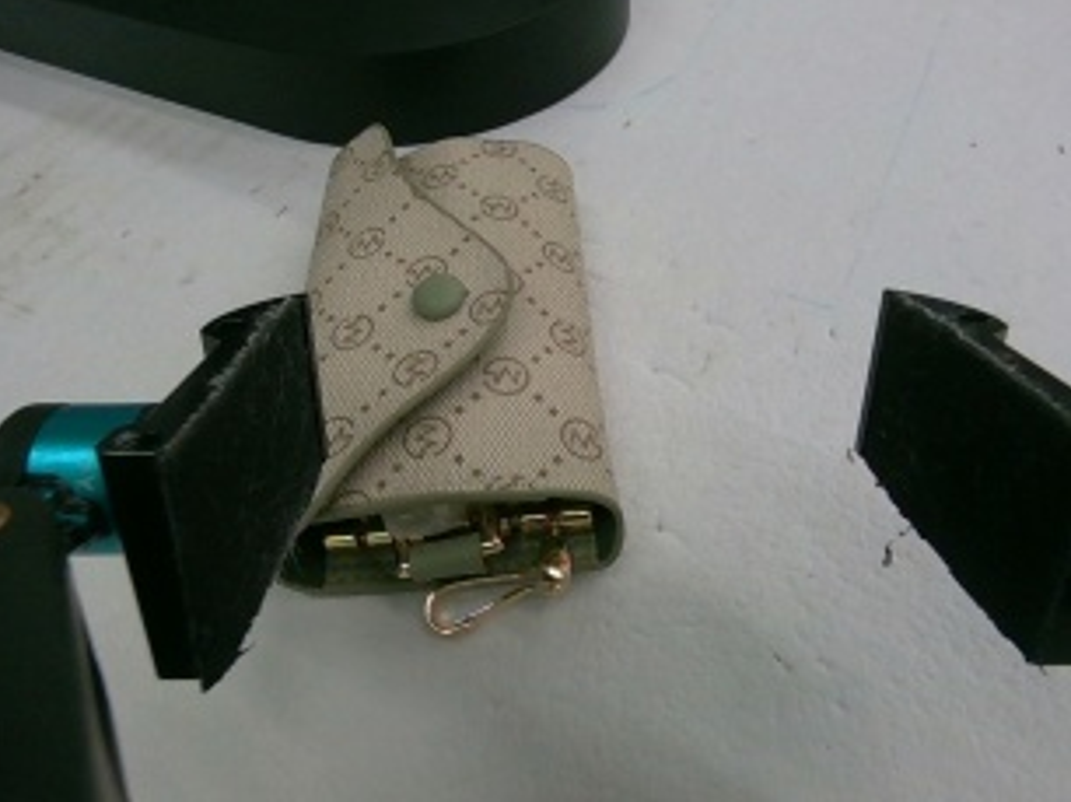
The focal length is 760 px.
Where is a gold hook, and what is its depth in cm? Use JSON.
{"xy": [544, 579], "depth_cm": 13.5}
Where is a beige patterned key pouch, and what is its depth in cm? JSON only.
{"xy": [467, 478], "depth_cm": 12.5}
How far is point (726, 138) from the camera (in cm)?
22.2
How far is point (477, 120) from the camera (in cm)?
22.7
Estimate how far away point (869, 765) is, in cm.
11.7
